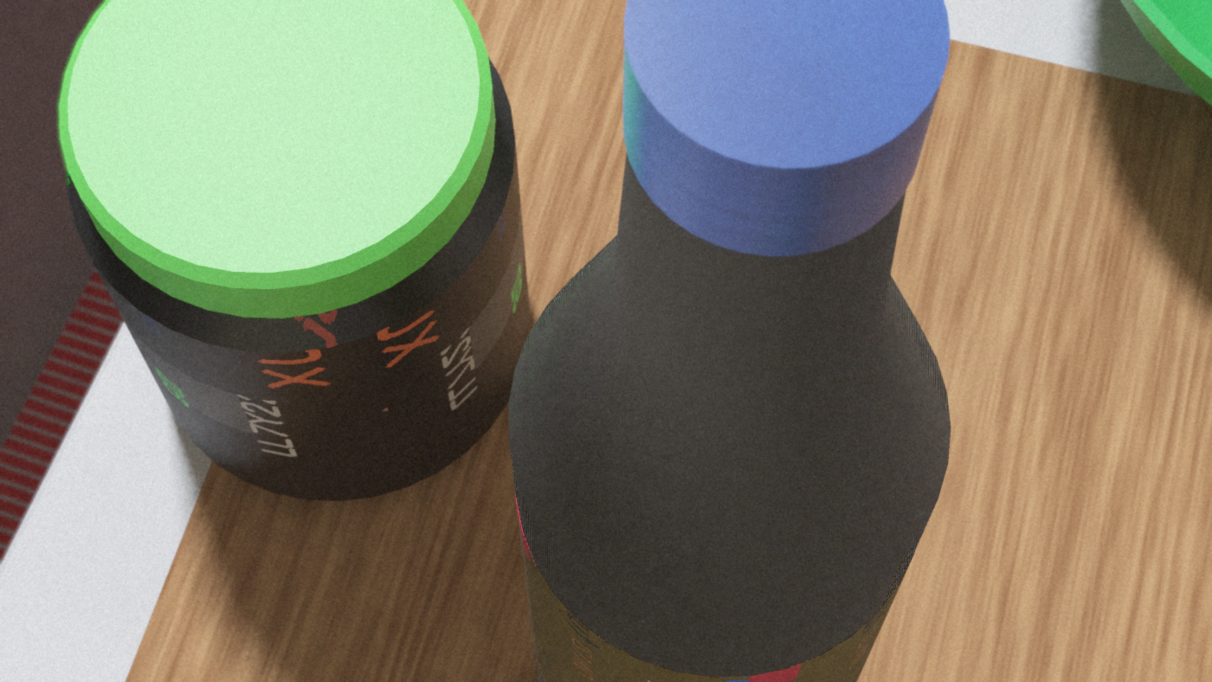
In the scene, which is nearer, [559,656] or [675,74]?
[675,74]

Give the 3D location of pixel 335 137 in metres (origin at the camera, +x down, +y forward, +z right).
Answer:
(-0.034, 0.326, -0.045)

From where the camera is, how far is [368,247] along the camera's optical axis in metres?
0.32

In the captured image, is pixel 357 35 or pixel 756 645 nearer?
pixel 756 645

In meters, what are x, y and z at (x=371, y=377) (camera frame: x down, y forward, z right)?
(0.007, 0.347, -0.042)

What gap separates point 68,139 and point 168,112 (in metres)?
0.02

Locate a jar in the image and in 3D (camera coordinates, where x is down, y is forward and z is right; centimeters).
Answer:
(305, 228), at (-1.8, 31.8, -4.9)

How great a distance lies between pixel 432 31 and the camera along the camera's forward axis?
0.33 m

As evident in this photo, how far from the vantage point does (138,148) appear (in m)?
0.33

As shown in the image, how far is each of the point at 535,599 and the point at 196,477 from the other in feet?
0.43

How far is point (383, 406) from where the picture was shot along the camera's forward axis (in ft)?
1.18

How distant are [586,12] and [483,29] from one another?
0.03m

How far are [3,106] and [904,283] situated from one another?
64.0cm

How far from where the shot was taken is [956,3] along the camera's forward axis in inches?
17.98

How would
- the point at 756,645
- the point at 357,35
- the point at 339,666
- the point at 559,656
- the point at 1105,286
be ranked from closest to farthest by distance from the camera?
the point at 756,645 < the point at 559,656 < the point at 357,35 < the point at 339,666 < the point at 1105,286

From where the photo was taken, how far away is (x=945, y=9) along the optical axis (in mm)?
179

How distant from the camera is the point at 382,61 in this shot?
13.07 inches

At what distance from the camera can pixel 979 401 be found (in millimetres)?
413
